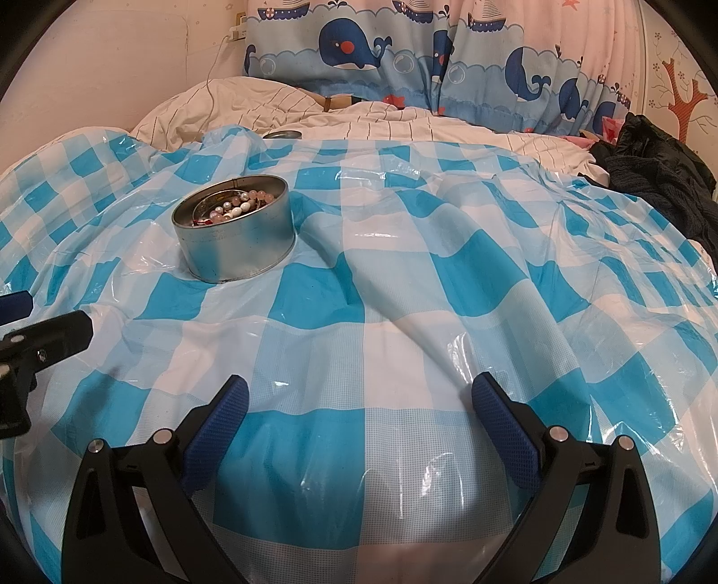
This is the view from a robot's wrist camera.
Q: Which sits in front relative to the camera, pixel (449,236) or pixel (196,418)?
A: pixel (196,418)
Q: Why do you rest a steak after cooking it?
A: Resting lets the juices settle back through the meat so fewer run out when you cut it.
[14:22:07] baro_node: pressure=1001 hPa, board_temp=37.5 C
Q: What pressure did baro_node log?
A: It logged a pressure of 1001 hPa.
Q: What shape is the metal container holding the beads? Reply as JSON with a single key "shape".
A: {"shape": "cylindrical"}
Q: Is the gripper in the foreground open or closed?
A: The gripper is open, with its two fingers spread apart.
Q: how far away is pixel (391,384) from the camera in this shot
A: 11.3 centimetres
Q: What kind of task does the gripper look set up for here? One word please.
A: Manipulation
Q: depth from camera for the spot near (238,243)
A: 16.9 centimetres
